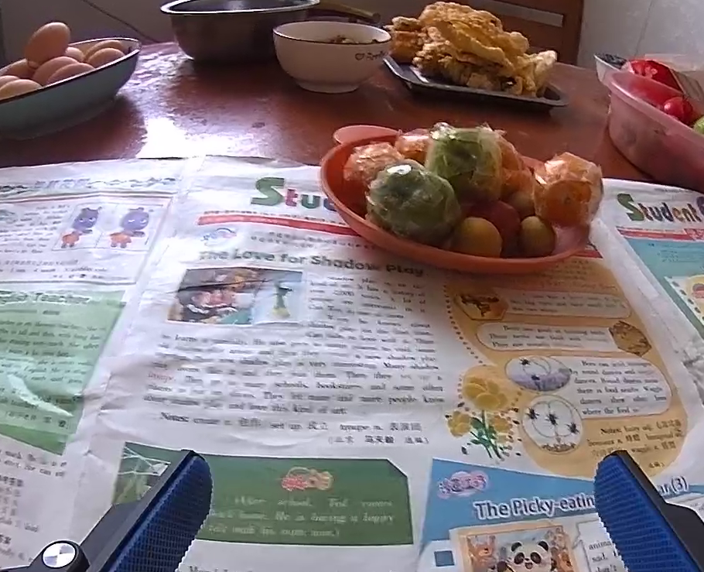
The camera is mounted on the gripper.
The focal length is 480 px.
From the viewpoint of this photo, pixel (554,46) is 111.5 centimetres away.
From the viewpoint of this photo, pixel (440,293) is 23.2 centimetres away.
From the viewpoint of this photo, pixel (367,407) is 17.9 centimetres away.
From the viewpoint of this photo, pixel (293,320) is 20.8 centimetres away.
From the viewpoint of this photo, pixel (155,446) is 15.7 centimetres away.
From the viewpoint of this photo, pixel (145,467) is 14.9 centimetres away.
